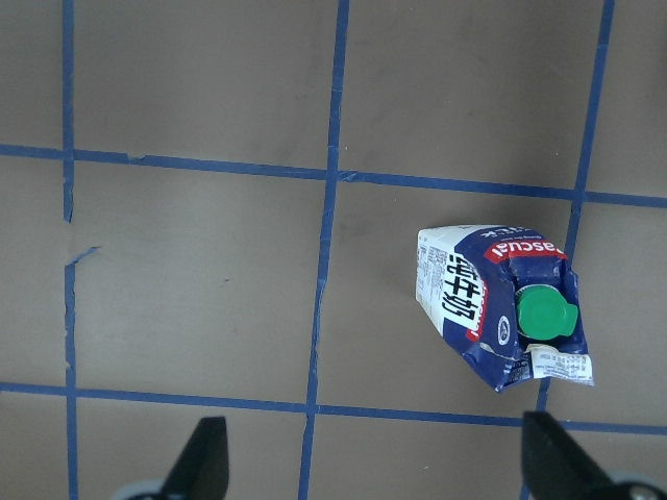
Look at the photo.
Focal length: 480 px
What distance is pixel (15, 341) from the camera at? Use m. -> 0.476 m
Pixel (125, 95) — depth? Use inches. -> 17.1 in
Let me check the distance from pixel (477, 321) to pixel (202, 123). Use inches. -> 11.7 in
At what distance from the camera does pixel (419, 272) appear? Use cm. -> 45.2 cm
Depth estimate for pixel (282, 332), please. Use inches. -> 18.9 in
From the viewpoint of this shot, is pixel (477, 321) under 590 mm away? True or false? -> true
